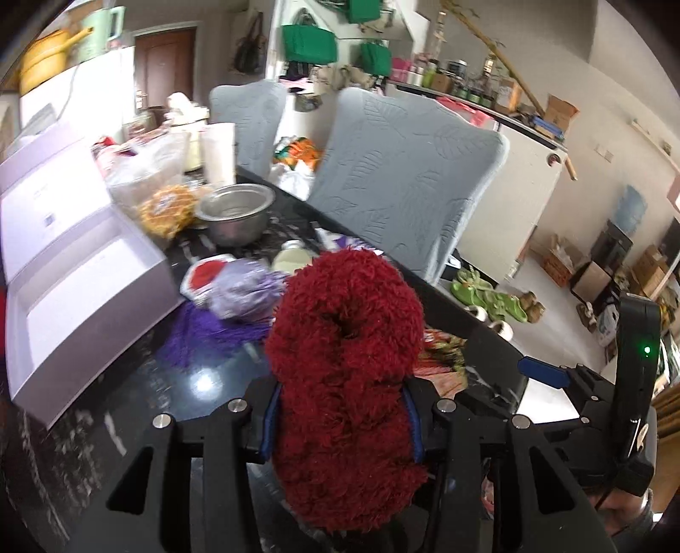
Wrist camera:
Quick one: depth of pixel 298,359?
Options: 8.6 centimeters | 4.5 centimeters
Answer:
8.6 centimeters
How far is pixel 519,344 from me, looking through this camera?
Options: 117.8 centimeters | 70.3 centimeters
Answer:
117.8 centimeters
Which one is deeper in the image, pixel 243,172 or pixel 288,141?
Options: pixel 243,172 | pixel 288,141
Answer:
pixel 288,141
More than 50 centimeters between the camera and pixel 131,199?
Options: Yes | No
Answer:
No
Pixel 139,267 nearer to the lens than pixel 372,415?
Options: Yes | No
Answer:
No
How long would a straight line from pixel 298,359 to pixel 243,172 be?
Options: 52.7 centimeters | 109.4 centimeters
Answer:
52.7 centimeters
